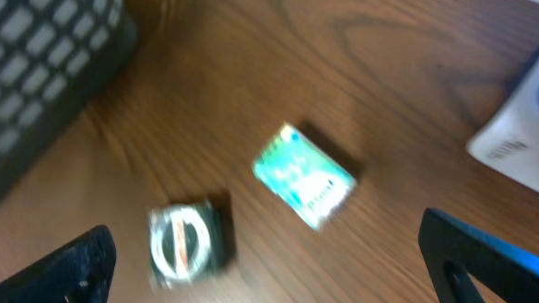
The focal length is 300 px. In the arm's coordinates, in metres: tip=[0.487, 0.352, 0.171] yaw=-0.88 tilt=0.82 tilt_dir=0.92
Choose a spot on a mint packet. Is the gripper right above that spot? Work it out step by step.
Mint packet: pixel (298, 172)
Where the gripper would land: (307, 248)
Offset right in the picture: about -0.001 m
Offset up in the picture: about 0.057 m
Picture right, in the arm's axes = (cos(yaw), sin(yaw)) = (cos(-0.88), sin(-0.88)) = (0.637, -0.771)
Picture up, in the arm's axes = (-sin(yaw), cos(yaw)) = (0.771, 0.637)
Move = offset right * picture right + offset up * picture up = -0.001 * (0.637, -0.771) + 0.057 * (0.771, 0.637) = (0.043, 0.037) m
Goal = tip + move = (0.487, 0.352) + (0.043, 0.037) = (0.530, 0.389) m
Distance to move = sqrt(0.043^2 + 0.037^2) = 0.057 m
Lined up (within 0.02 m)? 0.057 >= 0.02, so no
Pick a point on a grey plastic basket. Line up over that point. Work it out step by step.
Grey plastic basket: pixel (51, 30)
Where the gripper would land: (307, 248)
Offset right in the picture: about -0.213 m
Offset up in the picture: about 0.182 m
Picture right, in the arm's axes = (cos(yaw), sin(yaw)) = (cos(-0.88), sin(-0.88)) = (0.637, -0.771)
Picture up, in the arm's axes = (-sin(yaw), cos(yaw)) = (0.771, 0.637)
Move = offset right * picture right + offset up * picture up = -0.213 * (0.637, -0.771) + 0.182 * (0.771, 0.637) = (0.005, 0.280) m
Goal = tip + move = (0.487, 0.352) + (0.005, 0.280) = (0.492, 0.632) m
Distance to move = sqrt(0.005^2 + 0.280^2) = 0.280 m
Already lined up (within 0.02 m)? 0.280 >= 0.02, so no
